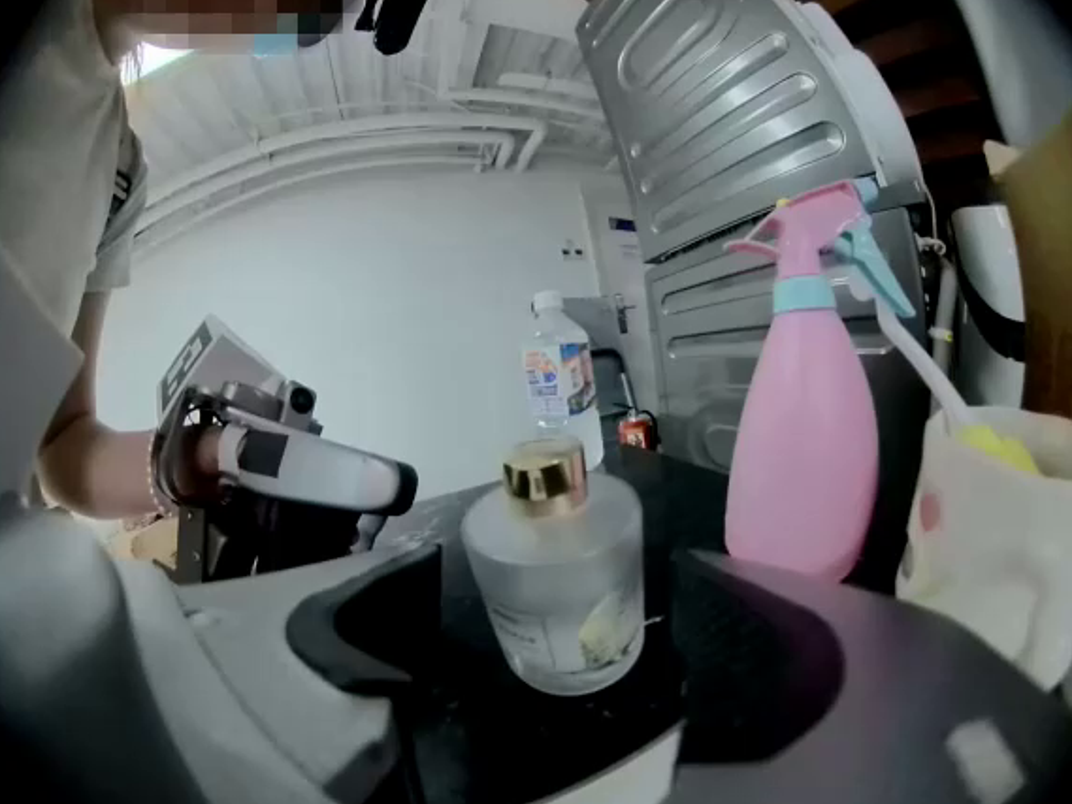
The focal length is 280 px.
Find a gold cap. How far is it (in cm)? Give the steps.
Location: (541, 471)
Edge pixels: (506, 481), (584, 473)
Apparent span = sqrt((584 - 506)^2 + (481 - 473)^2) = 78 px
Real span: about 2.6 cm
Distance from the camera = focal length * real span / apparent span = 280 * 2.6 / 78 = 9.3 cm
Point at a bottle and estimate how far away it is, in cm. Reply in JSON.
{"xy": [551, 539], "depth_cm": 8.5}
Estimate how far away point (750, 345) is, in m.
0.418
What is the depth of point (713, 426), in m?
0.527
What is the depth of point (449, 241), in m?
1.707
